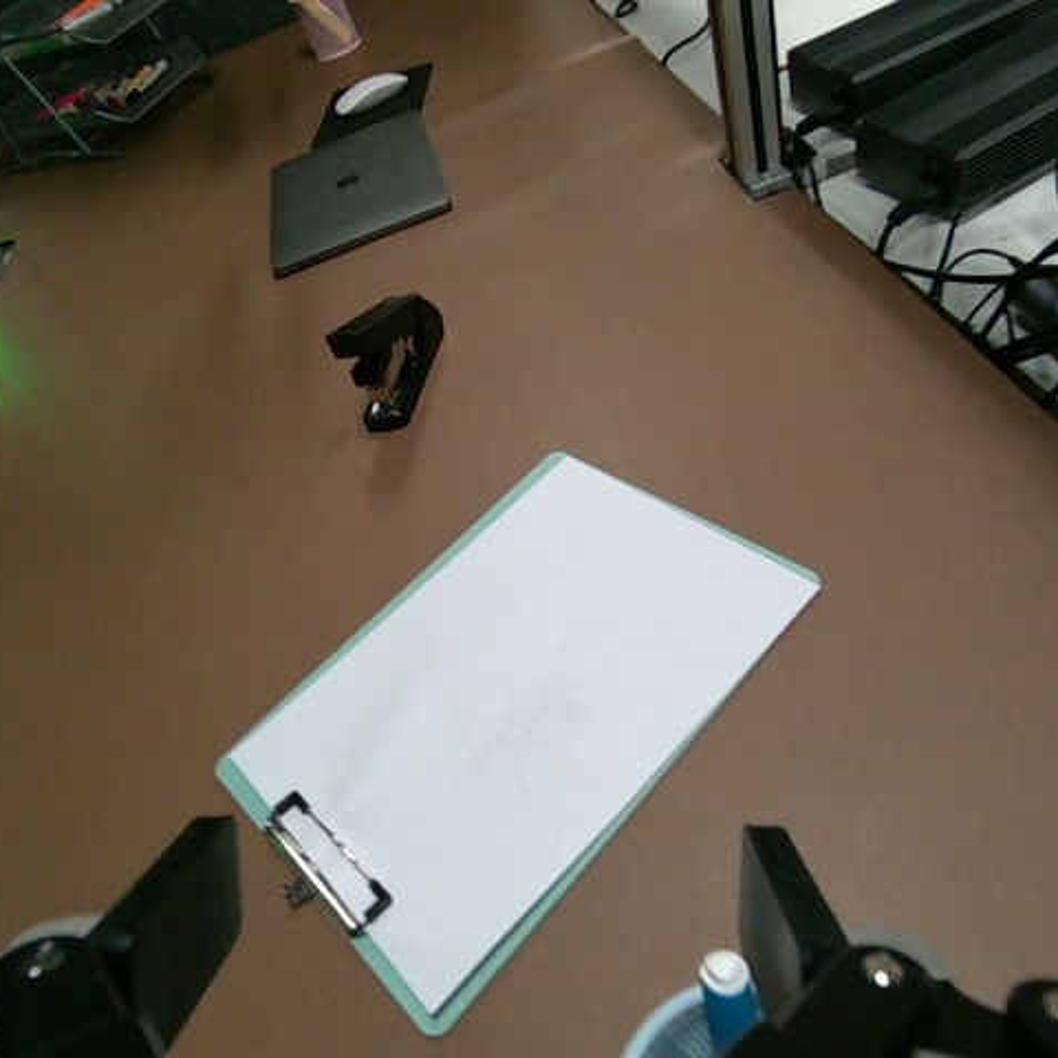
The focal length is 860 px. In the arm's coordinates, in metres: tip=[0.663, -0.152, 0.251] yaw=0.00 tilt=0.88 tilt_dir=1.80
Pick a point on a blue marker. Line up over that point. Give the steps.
Blue marker: pixel (726, 997)
Spot straight below the gripper: (653, 1023)
Error right in the picture ≈ 0.026 m
Error up in the picture ≈ 0.002 m
Picture right, in the arm's axes = (cos(yaw), sin(yaw)) = (cos(0.00), sin(0.00)) = (1.000, 0.000)
Picture up, in the arm's axes = (-sin(yaw), cos(yaw)) = (0.000, 1.000)
Move = error right · picture right + error up · picture up = 0.026 · (1.000, 0.000) + 0.002 · (0.000, 1.000) = (0.026, 0.002) m
New position = tip + move = (0.663, -0.152) + (0.026, 0.002) = (0.689, -0.150) m
Length of the move = √(0.026² + 0.002²) = 0.026 m
Lined up to begin with (within 0.02 m)? 0.026 ≥ 0.02, so no
